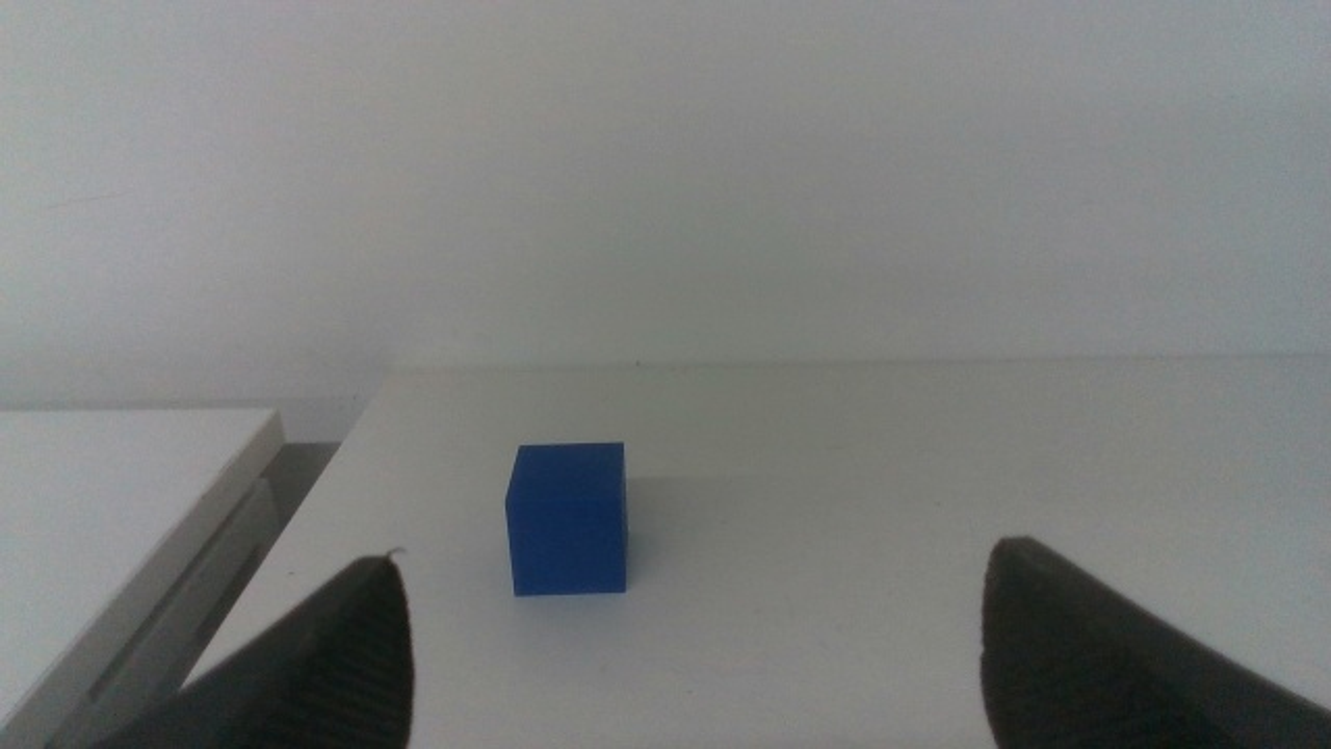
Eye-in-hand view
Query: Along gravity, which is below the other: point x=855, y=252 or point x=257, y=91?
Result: point x=855, y=252
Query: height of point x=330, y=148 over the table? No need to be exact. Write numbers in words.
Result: fifteen centimetres
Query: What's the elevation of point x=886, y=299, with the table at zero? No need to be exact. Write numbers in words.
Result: four centimetres
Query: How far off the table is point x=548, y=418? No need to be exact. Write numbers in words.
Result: zero centimetres
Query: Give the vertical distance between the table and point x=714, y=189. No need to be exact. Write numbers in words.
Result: twelve centimetres
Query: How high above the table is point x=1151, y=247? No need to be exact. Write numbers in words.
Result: eight centimetres
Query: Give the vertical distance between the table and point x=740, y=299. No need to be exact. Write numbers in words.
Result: five centimetres
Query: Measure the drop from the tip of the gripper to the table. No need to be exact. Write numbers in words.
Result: nineteen centimetres
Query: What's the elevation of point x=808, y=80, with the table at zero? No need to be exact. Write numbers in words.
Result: nineteen centimetres
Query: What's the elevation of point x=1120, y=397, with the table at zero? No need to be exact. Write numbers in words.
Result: zero centimetres
